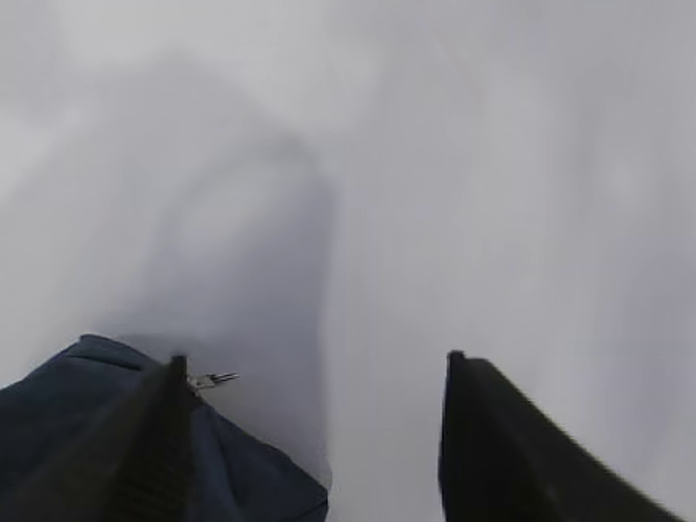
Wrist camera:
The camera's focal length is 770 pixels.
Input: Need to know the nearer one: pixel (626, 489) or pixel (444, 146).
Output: Pixel (626, 489)
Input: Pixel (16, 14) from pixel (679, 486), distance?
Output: 37.4 cm
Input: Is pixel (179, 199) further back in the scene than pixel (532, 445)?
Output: Yes
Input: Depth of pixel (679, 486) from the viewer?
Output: 31.9 cm
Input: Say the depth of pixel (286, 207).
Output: 35.5 cm
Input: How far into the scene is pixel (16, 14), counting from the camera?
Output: 38.1 cm
